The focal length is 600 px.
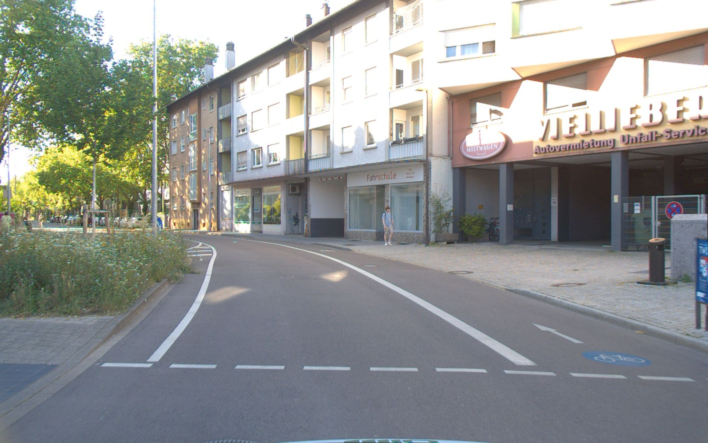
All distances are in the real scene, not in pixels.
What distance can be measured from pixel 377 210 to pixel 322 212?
291 inches

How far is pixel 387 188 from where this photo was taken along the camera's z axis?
3193cm

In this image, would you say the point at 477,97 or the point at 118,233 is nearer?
the point at 118,233

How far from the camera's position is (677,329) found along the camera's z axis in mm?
9089

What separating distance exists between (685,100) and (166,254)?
17.2m

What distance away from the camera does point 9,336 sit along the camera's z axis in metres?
7.74

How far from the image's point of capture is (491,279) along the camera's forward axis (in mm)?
15983

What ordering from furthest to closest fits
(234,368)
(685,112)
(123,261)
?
1. (685,112)
2. (123,261)
3. (234,368)

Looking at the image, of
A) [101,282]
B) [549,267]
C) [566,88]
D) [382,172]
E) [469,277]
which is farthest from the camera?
[382,172]

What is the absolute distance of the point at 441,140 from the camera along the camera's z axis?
2944 centimetres

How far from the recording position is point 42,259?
928 centimetres

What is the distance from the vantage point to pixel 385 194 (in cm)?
3185

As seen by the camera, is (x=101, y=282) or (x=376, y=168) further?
(x=376, y=168)

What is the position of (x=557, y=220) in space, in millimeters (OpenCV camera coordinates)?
(9511, 123, 28639)

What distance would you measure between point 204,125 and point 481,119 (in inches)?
1407

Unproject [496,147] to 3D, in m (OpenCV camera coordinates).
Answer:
(6.18, -3.01, 26.80)

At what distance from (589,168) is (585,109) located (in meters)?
6.25

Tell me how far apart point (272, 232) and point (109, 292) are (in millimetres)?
32100

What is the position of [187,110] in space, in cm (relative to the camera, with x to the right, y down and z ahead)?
(-1758, -1045, 6089)

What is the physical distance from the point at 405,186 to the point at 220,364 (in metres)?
25.1

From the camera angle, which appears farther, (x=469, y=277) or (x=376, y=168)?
(x=376, y=168)

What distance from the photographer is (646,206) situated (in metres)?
23.4

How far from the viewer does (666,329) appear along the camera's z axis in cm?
913
